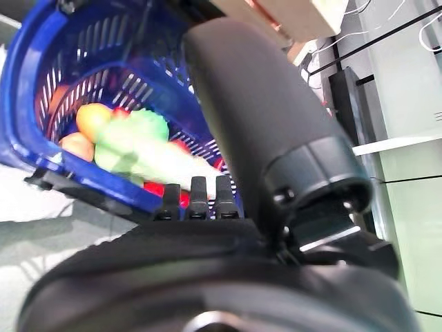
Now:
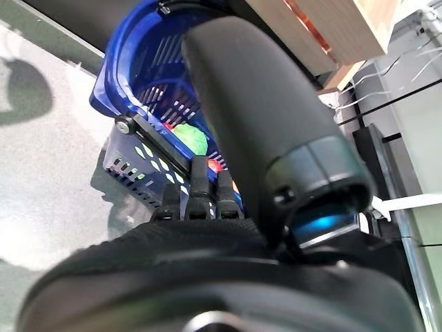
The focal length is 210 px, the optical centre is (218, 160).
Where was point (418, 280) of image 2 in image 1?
[377, 213]
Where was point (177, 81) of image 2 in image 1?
[119, 64]
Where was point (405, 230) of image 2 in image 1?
[370, 171]
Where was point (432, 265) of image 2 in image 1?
[391, 198]
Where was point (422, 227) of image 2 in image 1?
[385, 166]
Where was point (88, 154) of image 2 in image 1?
hidden
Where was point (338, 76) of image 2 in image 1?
[295, 50]
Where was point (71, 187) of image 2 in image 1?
[30, 192]
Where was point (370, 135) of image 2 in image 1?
[345, 80]
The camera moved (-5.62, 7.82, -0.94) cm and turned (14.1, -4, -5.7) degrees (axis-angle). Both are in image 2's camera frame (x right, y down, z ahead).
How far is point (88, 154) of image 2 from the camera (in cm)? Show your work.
Same point in image 1: hidden, so can't triangulate
Depth ≈ 46.7 cm
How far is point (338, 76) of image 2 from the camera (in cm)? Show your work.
Same point in image 1: (295, 50)
Lens distortion: small
Corrected for the turn = (295, 50) rotated by (-14.1, 4, 5.7) degrees = (312, 115)
Parallax in y = 115 - 76 = 39 px
Pixels from centre = 115 - 160 = -45 px
Depth = (focal length * move down - pixels from centre * move ahead) / parallax = (210 * 7.82 - (-45) * (-0.94)) / 39 = (1642.2 - 42.3) / 39 = 1599.9 / 39 = 41.0 cm
